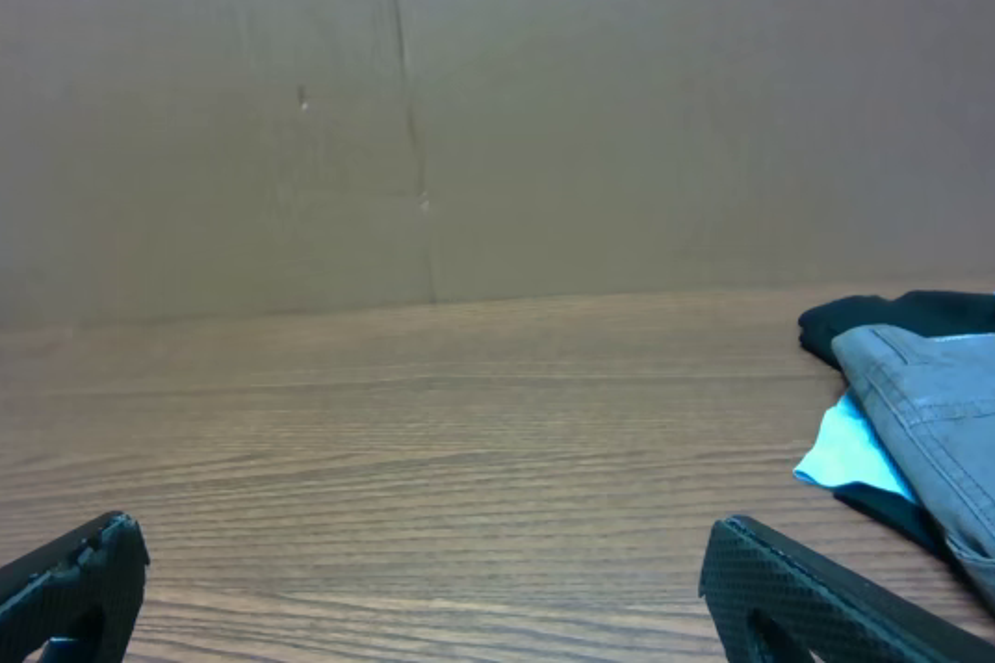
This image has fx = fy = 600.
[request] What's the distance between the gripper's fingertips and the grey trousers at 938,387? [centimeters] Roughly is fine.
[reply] 38 centimetres
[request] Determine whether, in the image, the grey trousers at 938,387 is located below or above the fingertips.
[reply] above
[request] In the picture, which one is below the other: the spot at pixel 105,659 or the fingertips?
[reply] the spot at pixel 105,659
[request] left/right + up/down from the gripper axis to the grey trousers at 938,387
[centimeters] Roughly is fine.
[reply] right 29 centimetres / down 10 centimetres
